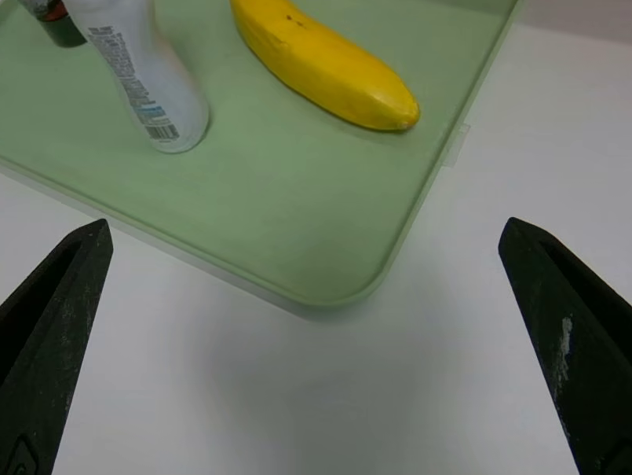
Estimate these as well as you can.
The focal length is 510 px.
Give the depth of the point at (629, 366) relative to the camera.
Depth: 8.0 centimetres.

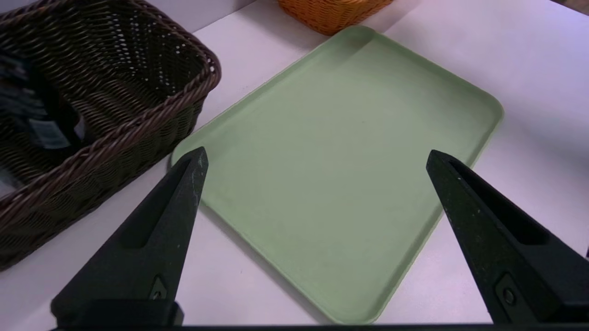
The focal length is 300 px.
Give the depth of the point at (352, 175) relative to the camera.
Depth: 34.5 centimetres.

